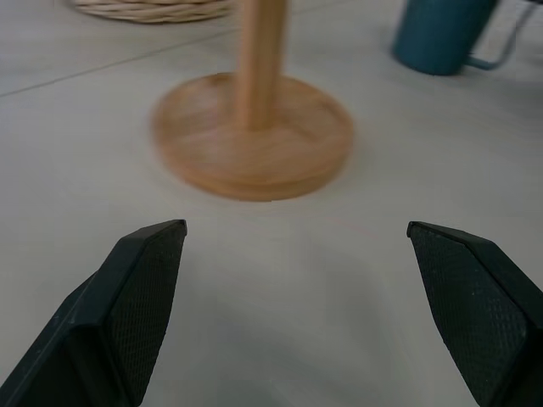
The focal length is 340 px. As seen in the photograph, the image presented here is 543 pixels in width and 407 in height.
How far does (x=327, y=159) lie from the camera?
0.200 metres

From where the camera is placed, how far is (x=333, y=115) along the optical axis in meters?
0.228

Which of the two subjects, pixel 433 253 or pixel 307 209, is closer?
pixel 433 253

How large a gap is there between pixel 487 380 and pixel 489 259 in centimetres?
2.4

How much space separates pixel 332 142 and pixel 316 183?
0.112 ft

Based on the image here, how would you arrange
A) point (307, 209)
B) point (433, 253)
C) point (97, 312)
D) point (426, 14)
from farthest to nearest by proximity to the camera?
point (426, 14) → point (307, 209) → point (433, 253) → point (97, 312)

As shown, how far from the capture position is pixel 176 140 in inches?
7.84

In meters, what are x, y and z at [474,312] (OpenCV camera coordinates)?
(0.044, 0.023, 0.071)

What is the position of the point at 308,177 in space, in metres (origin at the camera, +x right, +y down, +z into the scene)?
(0.021, -0.015, 0.187)

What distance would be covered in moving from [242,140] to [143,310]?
0.149m

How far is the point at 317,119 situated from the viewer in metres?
0.228

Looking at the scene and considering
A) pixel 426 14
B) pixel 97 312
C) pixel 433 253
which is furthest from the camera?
pixel 426 14

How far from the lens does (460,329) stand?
0.076 meters

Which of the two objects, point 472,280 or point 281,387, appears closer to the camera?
point 472,280

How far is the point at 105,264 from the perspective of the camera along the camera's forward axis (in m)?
0.069

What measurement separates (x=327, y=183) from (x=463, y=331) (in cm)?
13.2

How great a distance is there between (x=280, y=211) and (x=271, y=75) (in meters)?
0.075

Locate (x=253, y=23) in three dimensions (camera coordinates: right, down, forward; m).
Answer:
(-0.009, -0.087, 0.159)

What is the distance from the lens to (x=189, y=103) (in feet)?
0.735

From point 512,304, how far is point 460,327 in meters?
0.018

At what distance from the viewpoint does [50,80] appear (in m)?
0.252

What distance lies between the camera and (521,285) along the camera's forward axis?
65 millimetres

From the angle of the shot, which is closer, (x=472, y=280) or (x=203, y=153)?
(x=472, y=280)
